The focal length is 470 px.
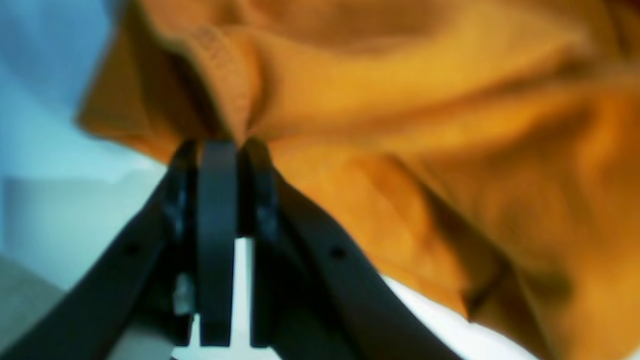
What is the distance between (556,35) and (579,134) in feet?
0.12

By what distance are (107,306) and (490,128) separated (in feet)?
0.50

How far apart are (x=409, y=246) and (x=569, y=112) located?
0.239 ft

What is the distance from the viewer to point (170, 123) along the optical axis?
0.16 m

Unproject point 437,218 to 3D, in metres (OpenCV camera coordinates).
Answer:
(0.043, 0.015, 0.188)

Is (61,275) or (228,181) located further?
(61,275)

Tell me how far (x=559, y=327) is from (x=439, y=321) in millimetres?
41

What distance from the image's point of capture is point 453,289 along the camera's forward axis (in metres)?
0.19

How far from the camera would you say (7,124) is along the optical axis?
0.555 ft

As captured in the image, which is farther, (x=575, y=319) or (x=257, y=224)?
(x=575, y=319)

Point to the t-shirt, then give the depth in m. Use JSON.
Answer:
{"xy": [453, 124], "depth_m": 0.178}

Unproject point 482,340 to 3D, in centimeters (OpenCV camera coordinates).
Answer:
(6.8, 6.9, 21.2)

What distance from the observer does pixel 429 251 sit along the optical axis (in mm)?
189

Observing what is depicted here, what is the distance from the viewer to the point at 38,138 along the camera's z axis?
0.17 metres

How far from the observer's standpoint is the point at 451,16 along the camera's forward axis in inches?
7.27

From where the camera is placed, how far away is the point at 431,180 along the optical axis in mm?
181

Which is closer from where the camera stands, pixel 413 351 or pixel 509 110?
pixel 413 351

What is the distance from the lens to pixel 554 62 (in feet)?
0.64
